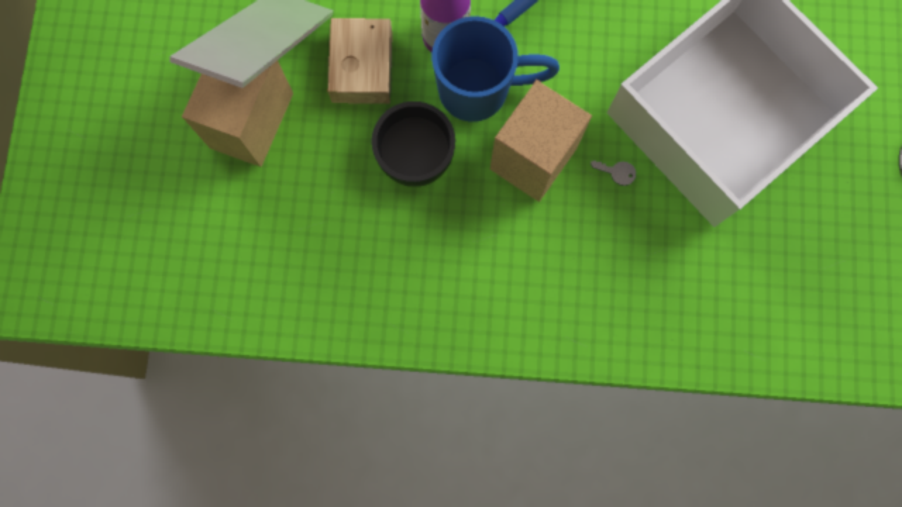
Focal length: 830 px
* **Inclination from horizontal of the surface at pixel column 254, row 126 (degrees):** 90
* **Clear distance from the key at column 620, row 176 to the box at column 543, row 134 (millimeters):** 19
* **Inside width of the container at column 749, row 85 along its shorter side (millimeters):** 139
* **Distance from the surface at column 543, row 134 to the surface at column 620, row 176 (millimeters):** 120
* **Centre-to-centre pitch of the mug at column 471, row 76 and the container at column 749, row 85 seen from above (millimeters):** 242
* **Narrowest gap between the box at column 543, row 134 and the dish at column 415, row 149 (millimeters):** 35
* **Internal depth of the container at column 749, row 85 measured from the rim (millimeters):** 66
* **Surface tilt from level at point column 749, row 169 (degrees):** 0
